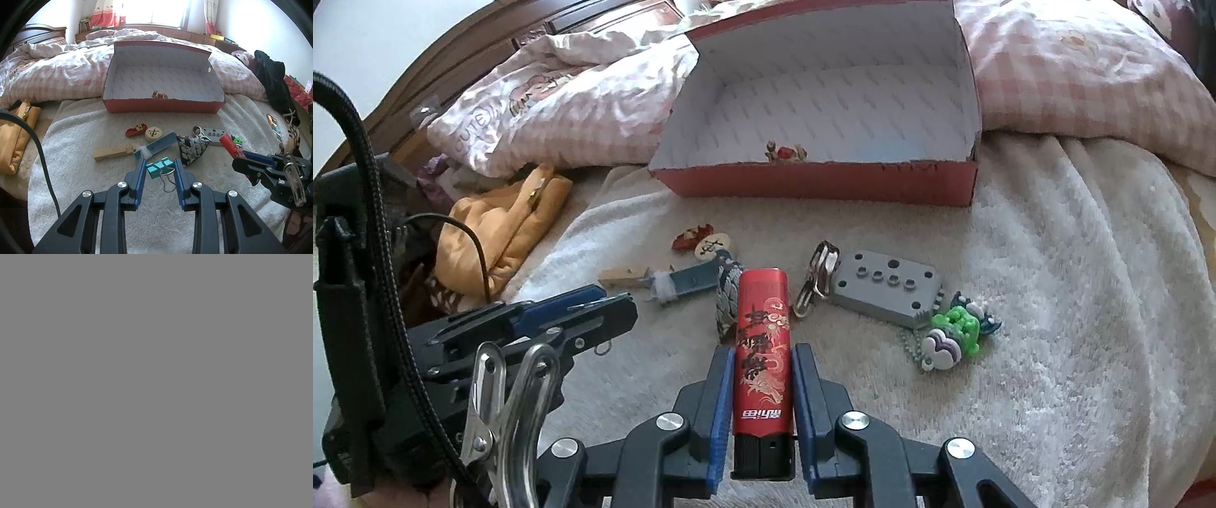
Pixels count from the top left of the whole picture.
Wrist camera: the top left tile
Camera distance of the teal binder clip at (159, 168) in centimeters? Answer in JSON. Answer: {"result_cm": 11.2}
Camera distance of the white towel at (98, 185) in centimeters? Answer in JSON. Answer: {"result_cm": 14.3}
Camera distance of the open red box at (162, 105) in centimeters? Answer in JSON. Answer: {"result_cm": 24.6}
